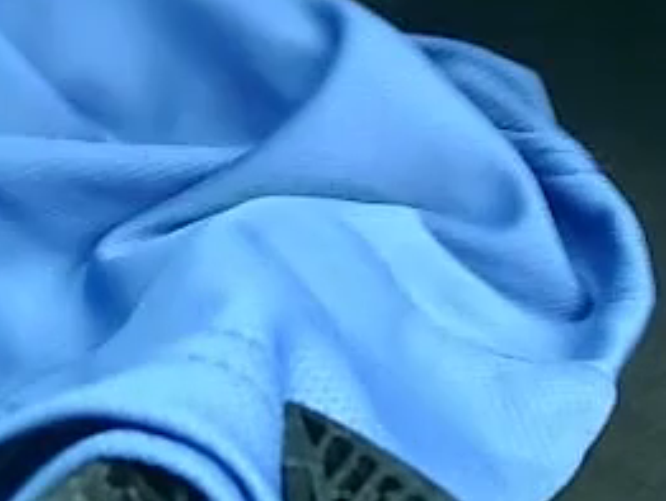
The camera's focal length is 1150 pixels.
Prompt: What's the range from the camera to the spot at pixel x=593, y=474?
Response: approx. 0.256 metres

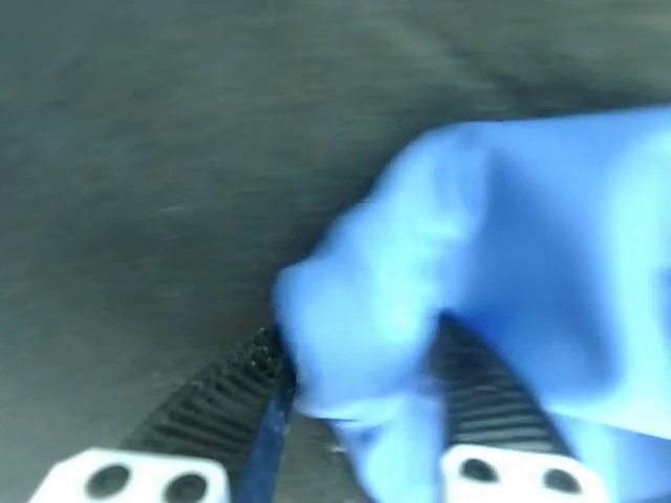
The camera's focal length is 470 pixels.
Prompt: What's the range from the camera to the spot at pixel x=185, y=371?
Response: approx. 0.174 metres

